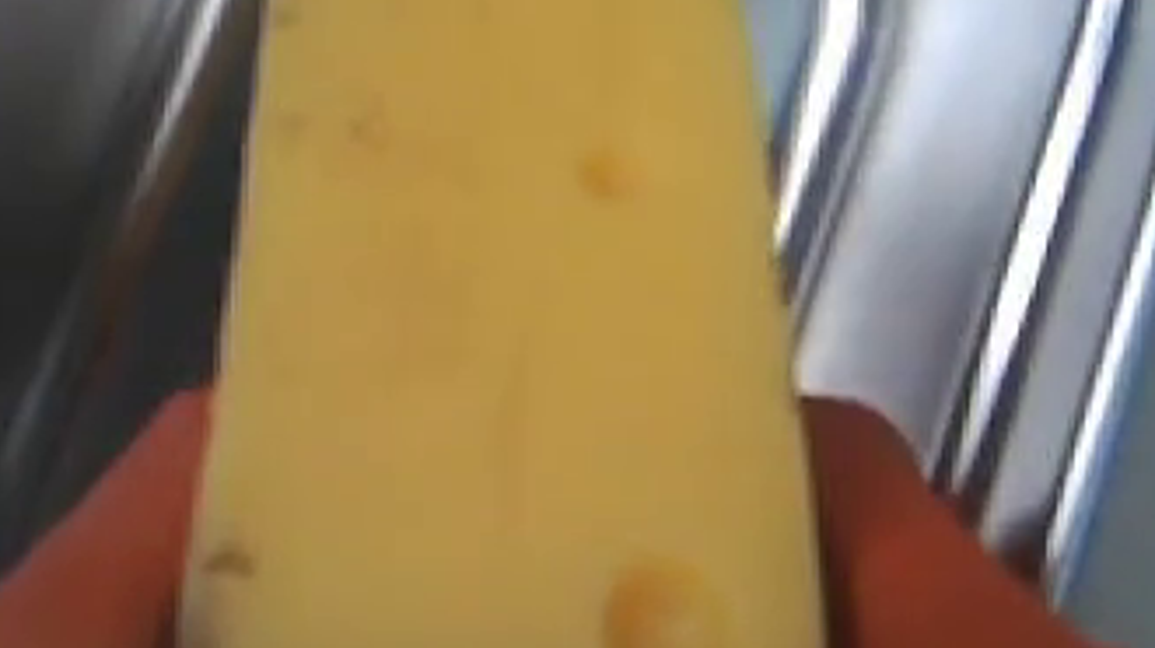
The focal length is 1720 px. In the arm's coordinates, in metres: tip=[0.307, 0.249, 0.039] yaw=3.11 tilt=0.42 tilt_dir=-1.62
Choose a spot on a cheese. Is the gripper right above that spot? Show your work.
Cheese: at (509, 278)
Where the gripper would land: (522, 579)
Gap right in the image ≈ -0.002 m
Gap up in the image ≈ 0.021 m
Image right, in the arm's axes = (cos(yaw), sin(yaw)) = (cos(3.11), sin(3.11)) = (-1.000, 0.032)
Image up, in the arm's axes = (-sin(yaw), cos(yaw)) = (-0.032, -1.000)
Move = gap right · image right + gap up · image up = -0.002 · (-1.000, 0.032) + 0.021 · (-0.032, -1.000) = (0.001, -0.021) m
Goal = tip + move = (0.307, 0.249) + (0.001, -0.021) = (0.308, 0.228) m
Distance to move = √(0.001² + (-0.021)²) = 0.021 m
Lined up (within 0.02 m)? 0.021 ≥ 0.02, so no
